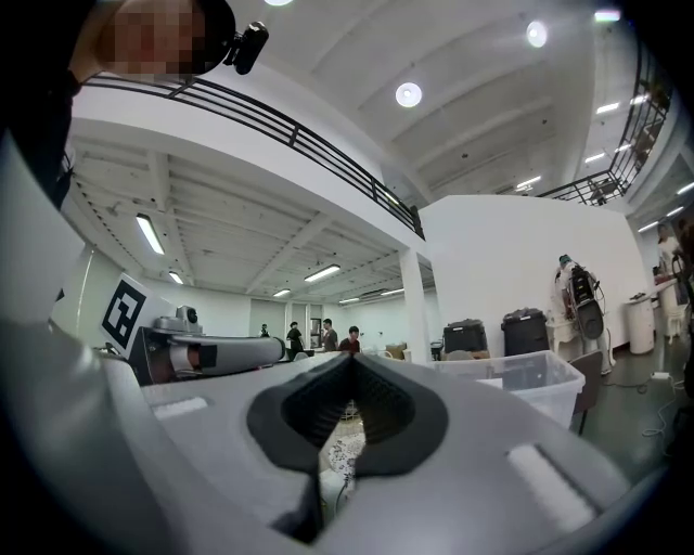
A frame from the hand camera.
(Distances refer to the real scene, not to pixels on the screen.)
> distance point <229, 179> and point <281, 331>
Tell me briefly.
Looks like 5.74 metres.
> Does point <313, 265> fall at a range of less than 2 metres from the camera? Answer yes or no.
No.
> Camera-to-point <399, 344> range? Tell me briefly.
The depth is 5.46 metres.
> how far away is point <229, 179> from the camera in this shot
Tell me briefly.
Somewhere near 1.36 metres.
